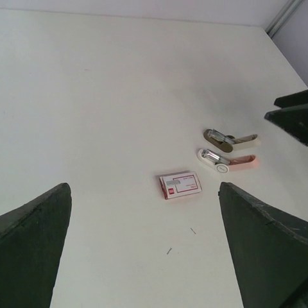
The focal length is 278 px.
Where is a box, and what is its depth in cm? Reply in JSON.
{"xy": [180, 185], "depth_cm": 47.6}
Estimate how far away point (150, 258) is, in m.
0.409
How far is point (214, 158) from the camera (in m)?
0.527
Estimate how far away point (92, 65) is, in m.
0.565
